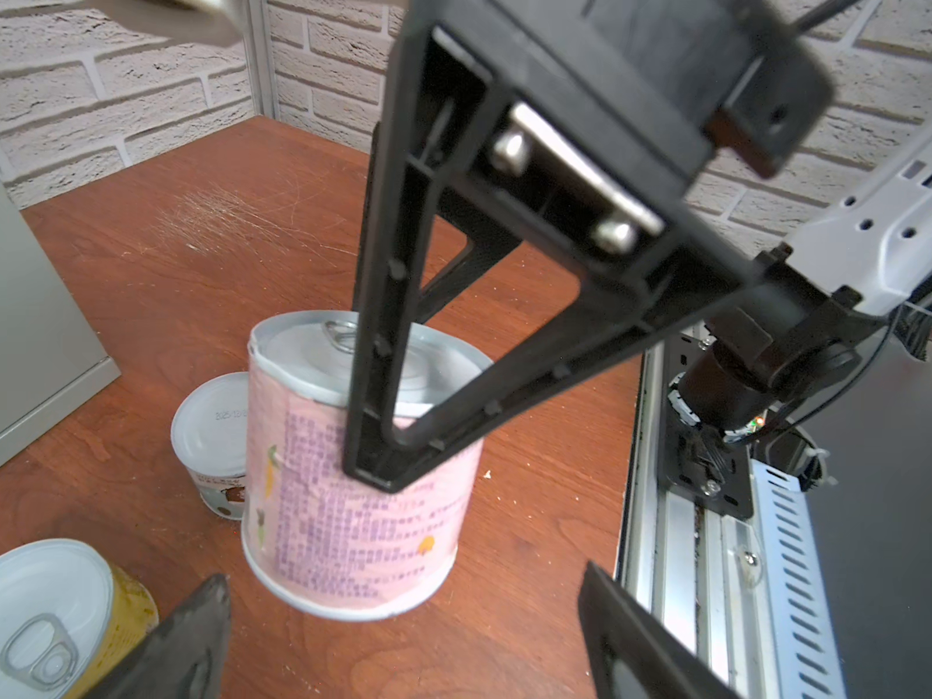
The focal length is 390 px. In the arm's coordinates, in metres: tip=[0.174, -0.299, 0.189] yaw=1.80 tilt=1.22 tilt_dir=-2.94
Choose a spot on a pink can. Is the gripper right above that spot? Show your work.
Pink can: at (359, 519)
Going straight down, the gripper lands at: (398, 612)
Error right in the picture ≈ -0.012 m
Error up in the picture ≈ 0.014 m
Picture right, in the arm's axes = (cos(yaw), sin(yaw)) = (cos(1.80), sin(1.80)) = (-0.227, 0.974)
Picture up, in the arm's axes = (-sin(yaw), cos(yaw)) = (-0.974, -0.227)
Move = error right × picture right + error up × picture up = -0.012 × (-0.227, 0.974) + 0.014 × (-0.974, -0.227) = (-0.011, -0.015) m
Target = tip + move = (0.174, -0.299) + (-0.011, -0.015) = (0.163, -0.314) m
Distance to move = √((-0.011)² + (-0.015)²) = 0.019 m
Lined up (within 0.02 m)? 0.019 < 0.02, so yes
